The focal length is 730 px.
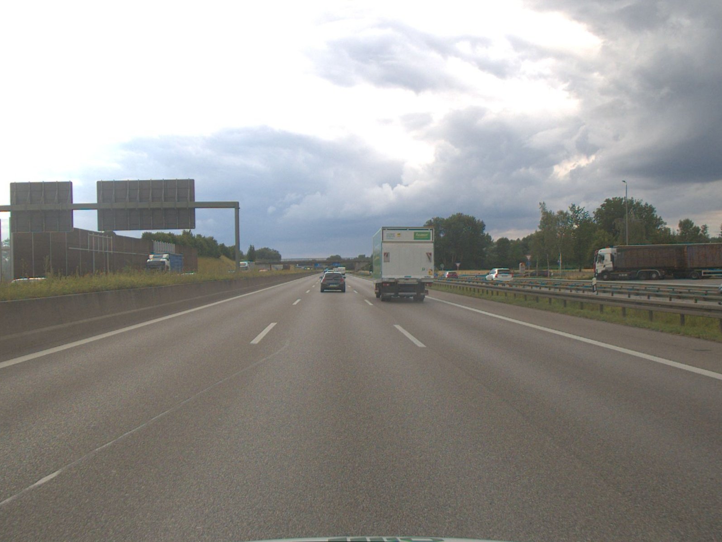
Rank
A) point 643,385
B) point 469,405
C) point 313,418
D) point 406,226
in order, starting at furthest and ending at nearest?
point 406,226 > point 643,385 > point 469,405 > point 313,418

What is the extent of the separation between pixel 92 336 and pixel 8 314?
3021mm

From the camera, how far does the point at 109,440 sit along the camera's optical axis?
653cm

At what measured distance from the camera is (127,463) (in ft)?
18.9

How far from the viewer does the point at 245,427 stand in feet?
23.3

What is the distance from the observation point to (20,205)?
2528 inches

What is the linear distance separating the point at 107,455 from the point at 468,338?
1167 cm

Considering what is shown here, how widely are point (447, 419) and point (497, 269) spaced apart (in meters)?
64.0

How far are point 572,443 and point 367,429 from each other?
1.87 m

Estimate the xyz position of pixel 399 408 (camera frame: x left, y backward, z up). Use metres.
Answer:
(-0.42, -8.08, -1.45)

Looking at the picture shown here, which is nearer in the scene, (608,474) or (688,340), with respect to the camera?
(608,474)

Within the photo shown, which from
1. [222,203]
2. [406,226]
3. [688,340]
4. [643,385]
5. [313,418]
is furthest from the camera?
[222,203]

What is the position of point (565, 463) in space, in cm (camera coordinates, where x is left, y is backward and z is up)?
(-163, -584, -146)

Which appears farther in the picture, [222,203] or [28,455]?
[222,203]

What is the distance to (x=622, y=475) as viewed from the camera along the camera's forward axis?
18.2 feet

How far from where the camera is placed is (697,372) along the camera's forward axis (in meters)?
11.1

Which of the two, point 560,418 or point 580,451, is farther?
point 560,418

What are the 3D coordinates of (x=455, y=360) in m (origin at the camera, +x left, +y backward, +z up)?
(-1.60, -12.40, -1.45)

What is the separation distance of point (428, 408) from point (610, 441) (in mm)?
2103

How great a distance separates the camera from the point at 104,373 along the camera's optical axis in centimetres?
1068

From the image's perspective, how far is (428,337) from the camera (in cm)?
1666

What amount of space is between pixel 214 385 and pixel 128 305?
12.9m

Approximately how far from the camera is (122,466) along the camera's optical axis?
18.3ft
